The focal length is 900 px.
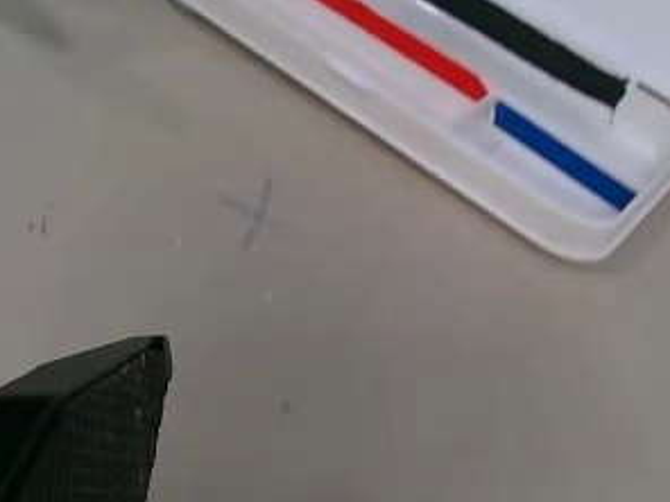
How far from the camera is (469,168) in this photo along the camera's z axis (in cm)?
26.3

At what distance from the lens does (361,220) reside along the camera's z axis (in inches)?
10.29

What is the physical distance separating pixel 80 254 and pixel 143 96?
69 millimetres

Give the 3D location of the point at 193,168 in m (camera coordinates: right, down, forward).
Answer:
(-0.041, -0.024, 0.266)

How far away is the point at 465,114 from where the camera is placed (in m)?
0.290

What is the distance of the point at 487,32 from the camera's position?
1.067 feet

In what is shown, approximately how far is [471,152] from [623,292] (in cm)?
6.1

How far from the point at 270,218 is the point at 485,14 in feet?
0.407

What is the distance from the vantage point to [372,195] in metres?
0.269

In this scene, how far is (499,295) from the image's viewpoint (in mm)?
248

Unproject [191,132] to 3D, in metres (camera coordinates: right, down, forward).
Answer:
(-0.043, -0.036, 0.277)

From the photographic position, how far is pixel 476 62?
0.314m

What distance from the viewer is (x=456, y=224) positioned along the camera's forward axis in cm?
26.6

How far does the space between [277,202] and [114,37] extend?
8.9cm

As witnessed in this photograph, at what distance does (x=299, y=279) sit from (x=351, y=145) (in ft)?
0.198

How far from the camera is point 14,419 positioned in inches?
2.93

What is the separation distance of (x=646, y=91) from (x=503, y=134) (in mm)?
58

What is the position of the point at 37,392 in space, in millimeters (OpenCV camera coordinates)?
(-25, 12, 78)
